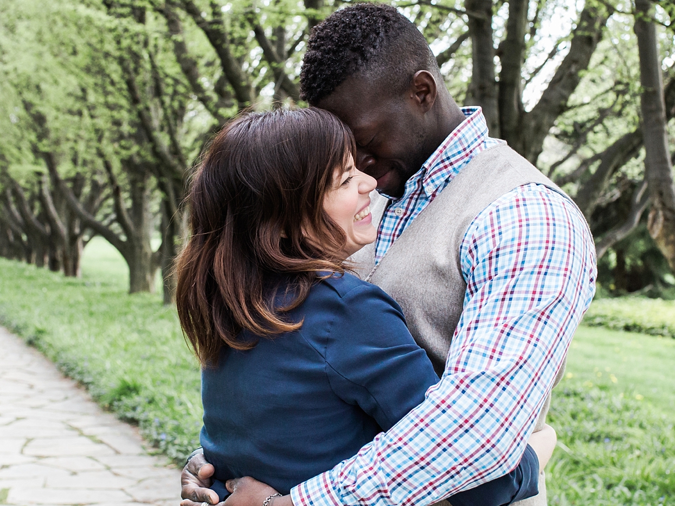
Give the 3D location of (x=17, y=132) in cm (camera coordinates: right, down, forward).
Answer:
(-748, -282, 2148)

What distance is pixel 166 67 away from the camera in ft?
45.8

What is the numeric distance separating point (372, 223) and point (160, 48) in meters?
12.2

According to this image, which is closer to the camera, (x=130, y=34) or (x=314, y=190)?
(x=314, y=190)

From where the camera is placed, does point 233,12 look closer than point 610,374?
Yes

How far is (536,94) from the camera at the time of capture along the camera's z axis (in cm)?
926

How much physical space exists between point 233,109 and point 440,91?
10607 millimetres

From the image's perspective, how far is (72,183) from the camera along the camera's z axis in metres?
24.9

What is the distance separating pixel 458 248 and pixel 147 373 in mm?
7693

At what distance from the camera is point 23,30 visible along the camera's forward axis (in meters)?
16.8

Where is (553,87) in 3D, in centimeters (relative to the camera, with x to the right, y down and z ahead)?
(148, -114, 658)

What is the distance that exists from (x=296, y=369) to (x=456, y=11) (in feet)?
13.0

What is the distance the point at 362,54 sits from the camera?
1598 millimetres

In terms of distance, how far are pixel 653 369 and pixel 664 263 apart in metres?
11.6

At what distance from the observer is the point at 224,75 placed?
10.9 metres

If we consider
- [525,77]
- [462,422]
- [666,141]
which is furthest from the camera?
[525,77]

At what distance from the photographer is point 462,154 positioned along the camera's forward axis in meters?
1.64

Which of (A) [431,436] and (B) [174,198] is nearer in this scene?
(A) [431,436]

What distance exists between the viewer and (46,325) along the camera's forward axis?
12.8 metres

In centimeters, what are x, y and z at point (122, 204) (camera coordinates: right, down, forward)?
(-450, -102, 1941)

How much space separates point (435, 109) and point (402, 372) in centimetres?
53

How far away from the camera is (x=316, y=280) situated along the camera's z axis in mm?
1449

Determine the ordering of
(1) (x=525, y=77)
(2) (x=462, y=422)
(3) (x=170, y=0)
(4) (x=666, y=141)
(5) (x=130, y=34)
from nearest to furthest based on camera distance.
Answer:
(2) (x=462, y=422)
(4) (x=666, y=141)
(1) (x=525, y=77)
(3) (x=170, y=0)
(5) (x=130, y=34)
